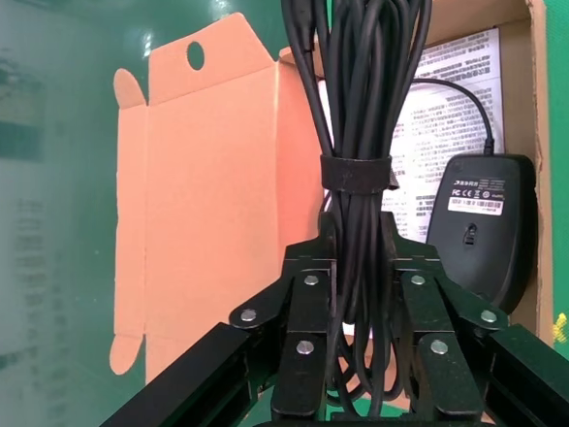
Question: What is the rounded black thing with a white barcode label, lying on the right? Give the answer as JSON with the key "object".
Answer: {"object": "computer mouse"}

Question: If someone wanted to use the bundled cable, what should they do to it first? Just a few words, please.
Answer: Undo the strap around it

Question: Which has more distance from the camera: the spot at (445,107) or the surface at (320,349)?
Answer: The spot at (445,107).

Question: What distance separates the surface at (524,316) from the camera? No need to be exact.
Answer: 23 cm.

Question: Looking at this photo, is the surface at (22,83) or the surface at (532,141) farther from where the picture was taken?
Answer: The surface at (22,83).

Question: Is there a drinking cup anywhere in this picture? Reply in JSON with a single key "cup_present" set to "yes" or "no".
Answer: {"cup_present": "no"}

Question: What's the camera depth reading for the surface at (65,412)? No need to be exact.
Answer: 63 cm.

